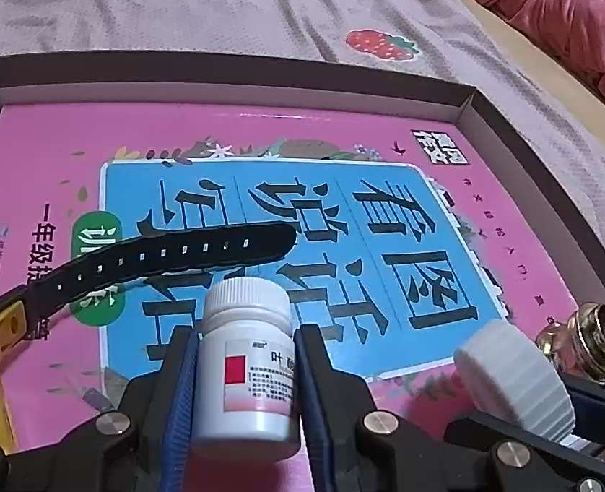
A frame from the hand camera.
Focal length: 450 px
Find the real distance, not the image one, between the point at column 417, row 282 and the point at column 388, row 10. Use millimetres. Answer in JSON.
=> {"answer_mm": 355}
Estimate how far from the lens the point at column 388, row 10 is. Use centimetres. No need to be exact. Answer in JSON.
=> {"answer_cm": 42}
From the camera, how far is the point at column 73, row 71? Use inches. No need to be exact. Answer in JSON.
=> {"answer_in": 7}
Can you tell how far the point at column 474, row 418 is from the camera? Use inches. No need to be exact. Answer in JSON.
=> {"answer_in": 5}
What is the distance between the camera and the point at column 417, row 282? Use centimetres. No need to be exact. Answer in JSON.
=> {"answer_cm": 19}
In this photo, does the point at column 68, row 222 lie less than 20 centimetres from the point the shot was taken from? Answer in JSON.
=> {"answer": true}
